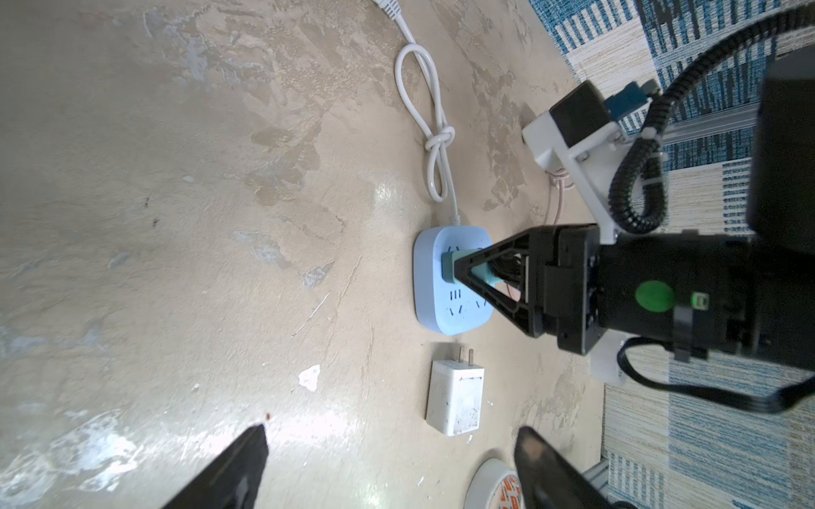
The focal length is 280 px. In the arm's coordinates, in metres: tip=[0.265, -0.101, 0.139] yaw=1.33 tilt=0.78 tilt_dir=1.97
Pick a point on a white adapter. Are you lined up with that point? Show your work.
White adapter: at (456, 378)
Spot straight below the gripper: (269, 321)
Gap right in the picture ≈ 0.159 m
Gap up in the picture ≈ -0.073 m
Picture right, in the arm's axes = (cos(yaw), sin(yaw)) = (cos(1.33), sin(1.33)) = (0.238, 0.971)
Picture up, in the arm's axes = (-sin(yaw), cos(yaw)) = (-0.971, 0.238)
Move = gap right * picture right + gap up * picture up = 0.159 * (0.238, 0.971) + (-0.073) * (-0.971, 0.238) = (0.109, 0.137) m
Goal = tip + move = (0.265, -0.101) + (0.109, 0.137) = (0.374, 0.036) m
Length of the move = sqrt(0.109^2 + 0.137^2) = 0.175 m
Lined up (within 0.02 m)? 0.175 >= 0.02, so no
